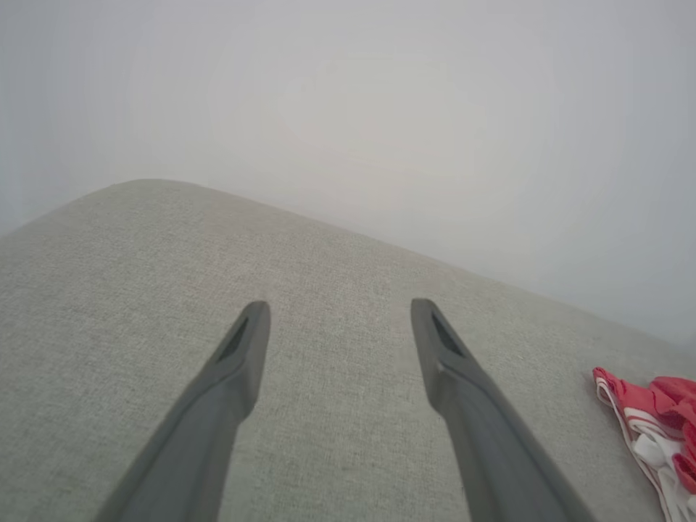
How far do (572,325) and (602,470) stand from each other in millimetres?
162

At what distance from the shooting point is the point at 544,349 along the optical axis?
1.023ft

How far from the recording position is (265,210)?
40.5cm

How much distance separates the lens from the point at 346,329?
0.273m

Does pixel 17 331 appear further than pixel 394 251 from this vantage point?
No

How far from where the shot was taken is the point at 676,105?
1.577ft

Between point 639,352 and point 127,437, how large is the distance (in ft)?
1.427

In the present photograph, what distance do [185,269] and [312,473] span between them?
182 mm

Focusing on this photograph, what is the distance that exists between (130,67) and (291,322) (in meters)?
0.501

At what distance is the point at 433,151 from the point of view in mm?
540

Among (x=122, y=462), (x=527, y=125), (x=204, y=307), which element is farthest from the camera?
(x=527, y=125)

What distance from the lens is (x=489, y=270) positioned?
642 millimetres

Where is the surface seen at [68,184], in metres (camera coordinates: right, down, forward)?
(-0.508, -0.139, 0.626)

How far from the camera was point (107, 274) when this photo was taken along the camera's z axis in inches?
10.20

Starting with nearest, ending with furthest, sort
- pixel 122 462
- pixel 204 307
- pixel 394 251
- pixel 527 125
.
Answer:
1. pixel 122 462
2. pixel 204 307
3. pixel 394 251
4. pixel 527 125

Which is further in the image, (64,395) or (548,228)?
(548,228)

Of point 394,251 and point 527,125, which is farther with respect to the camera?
point 527,125

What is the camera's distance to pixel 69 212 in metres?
0.320

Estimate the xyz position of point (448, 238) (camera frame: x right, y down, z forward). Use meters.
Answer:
(0.173, -0.039, 0.614)

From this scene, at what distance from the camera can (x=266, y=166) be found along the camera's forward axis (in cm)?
57.1

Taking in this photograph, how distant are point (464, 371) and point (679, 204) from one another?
71.1 cm

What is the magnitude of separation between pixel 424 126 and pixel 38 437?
1.728ft

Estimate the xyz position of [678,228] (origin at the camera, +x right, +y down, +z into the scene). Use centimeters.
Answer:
(55.4, -5.4, 58.0)
